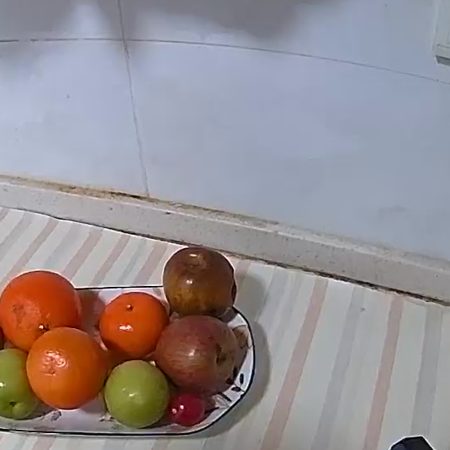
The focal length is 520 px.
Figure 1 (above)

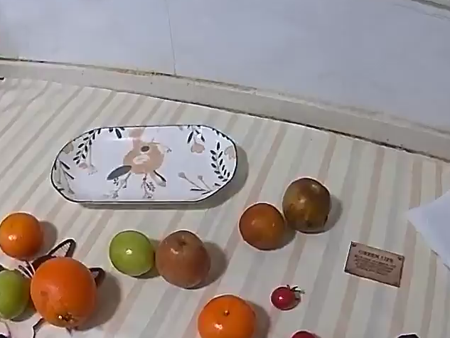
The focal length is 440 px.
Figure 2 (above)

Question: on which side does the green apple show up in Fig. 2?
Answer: left

